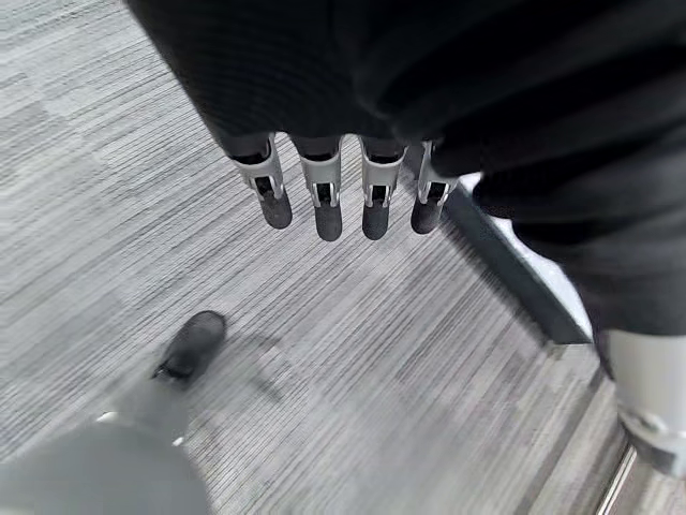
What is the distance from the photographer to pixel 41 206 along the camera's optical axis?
18.15 inches

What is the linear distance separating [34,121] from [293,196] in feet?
1.233

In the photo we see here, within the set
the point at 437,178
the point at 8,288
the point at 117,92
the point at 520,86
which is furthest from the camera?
the point at 117,92

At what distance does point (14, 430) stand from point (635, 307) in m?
0.611

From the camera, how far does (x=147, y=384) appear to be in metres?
0.463

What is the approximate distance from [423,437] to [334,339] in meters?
0.224

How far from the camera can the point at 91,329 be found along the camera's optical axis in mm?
455

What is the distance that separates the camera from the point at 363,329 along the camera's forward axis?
573mm

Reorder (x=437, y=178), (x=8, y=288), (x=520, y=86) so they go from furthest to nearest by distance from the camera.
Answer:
1. (x=8, y=288)
2. (x=437, y=178)
3. (x=520, y=86)

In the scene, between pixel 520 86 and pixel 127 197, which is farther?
pixel 127 197

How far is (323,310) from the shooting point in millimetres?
560

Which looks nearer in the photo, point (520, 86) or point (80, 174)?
point (520, 86)

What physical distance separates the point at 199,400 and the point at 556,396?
2.153 feet

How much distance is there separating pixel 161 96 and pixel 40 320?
0.378 m

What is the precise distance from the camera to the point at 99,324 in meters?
0.459

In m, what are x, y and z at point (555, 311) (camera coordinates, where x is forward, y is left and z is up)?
(0.588, -0.358, -0.061)

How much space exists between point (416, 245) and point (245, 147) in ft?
1.826

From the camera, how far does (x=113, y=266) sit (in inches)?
18.76

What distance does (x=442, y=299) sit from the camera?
0.628 metres

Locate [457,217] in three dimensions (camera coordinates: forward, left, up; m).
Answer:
(0.636, -0.202, 0.113)

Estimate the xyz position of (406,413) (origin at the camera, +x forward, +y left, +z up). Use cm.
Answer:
(56.7, -9.5, -23.1)

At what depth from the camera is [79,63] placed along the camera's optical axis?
1.676ft

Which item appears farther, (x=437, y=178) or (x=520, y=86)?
(x=437, y=178)
